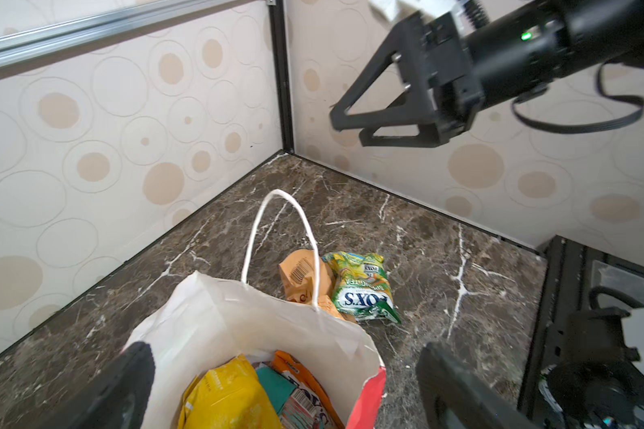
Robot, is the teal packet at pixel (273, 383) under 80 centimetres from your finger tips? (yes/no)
Yes
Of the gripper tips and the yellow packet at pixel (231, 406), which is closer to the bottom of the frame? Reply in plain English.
The yellow packet at pixel (231, 406) is nearer the bottom of the frame than the gripper tips.
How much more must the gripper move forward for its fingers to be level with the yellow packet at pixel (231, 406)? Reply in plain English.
Only counting the approach direction, the yellow packet at pixel (231, 406) is forward of the fingertip plane by 12.2 centimetres.
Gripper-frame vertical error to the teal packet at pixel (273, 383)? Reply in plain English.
The TCP, moving up or down in the gripper's frame to center on the teal packet at pixel (273, 383), needs to go 28.7 centimetres down.
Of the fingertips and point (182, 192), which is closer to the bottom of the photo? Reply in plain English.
The fingertips are closer to the bottom edge than point (182, 192).
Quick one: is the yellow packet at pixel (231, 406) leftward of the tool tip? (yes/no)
Yes
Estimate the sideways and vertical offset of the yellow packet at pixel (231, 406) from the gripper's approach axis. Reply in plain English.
In the gripper frame, pointing the fingers straight at the yellow packet at pixel (231, 406) calls for a shift of 6.0 centimetres to the left and 25.1 centimetres down.
